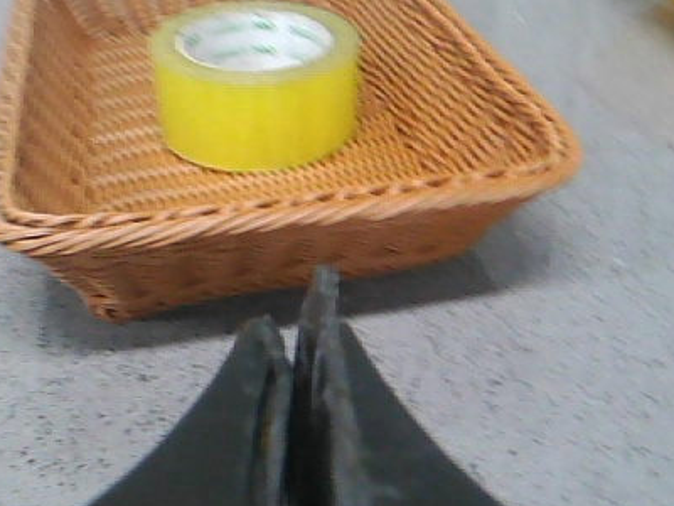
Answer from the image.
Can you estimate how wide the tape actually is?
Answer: 0.105 metres.
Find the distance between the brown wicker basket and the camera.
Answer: 0.300 metres.
